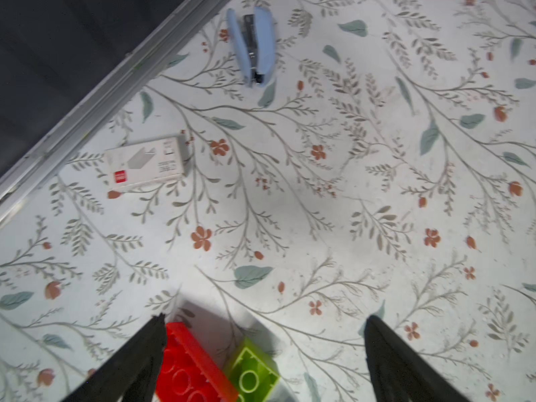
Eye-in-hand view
<question>Should you shift left or right to be lined up with the red lego @ (x=192, y=380)?
A) left
B) right</question>
<answer>A) left</answer>
<question>Range to the red lego @ (x=192, y=380)?
A) 9.3 cm
B) 14.6 cm
C) 5.9 cm</question>
<answer>B) 14.6 cm</answer>
<question>left/right + up/down from the tool axis to the pale-blue stapler @ (x=254, y=39)
A) 0.6 cm left, then 11.6 cm up
B) 0.6 cm left, then 11.6 cm down</question>
<answer>A) 0.6 cm left, then 11.6 cm up</answer>
<question>find the forward offset of the pale-blue stapler @ (x=254, y=39) from the fingertips along the tool axis
A) 16.8 cm
B) 45.1 cm
C) 73.9 cm
D) 27.5 cm</question>
<answer>A) 16.8 cm</answer>
